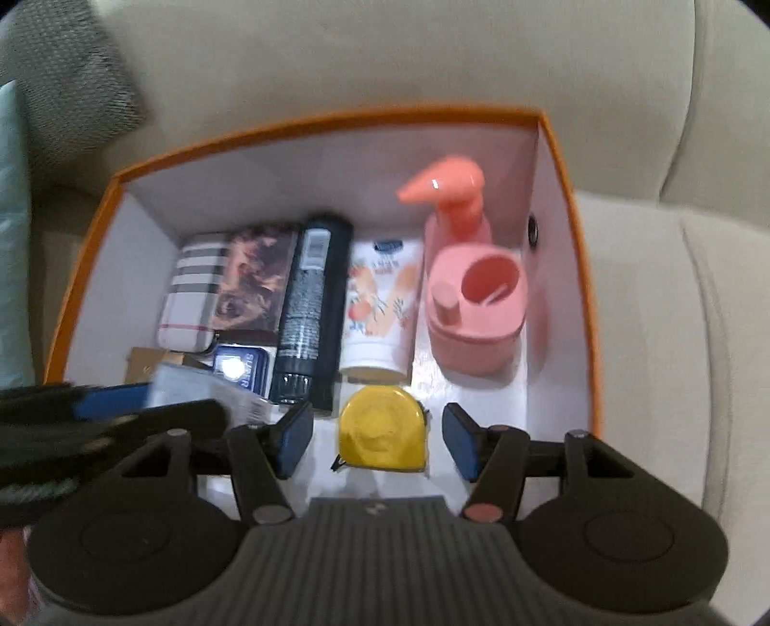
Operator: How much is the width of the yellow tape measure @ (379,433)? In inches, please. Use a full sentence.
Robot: Side to side, the width of the yellow tape measure @ (379,433) is about 2.1 in.
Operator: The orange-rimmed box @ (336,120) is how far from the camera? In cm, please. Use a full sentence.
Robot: The orange-rimmed box @ (336,120) lies at roughly 17.7 cm from the camera.
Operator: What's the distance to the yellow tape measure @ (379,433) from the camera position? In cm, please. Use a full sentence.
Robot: The camera sees the yellow tape measure @ (379,433) at a depth of 20.2 cm.
